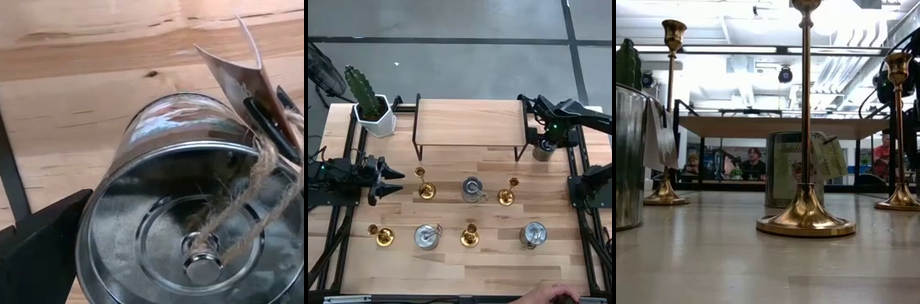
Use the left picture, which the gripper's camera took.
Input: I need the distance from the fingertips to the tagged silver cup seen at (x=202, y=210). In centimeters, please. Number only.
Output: 2.6
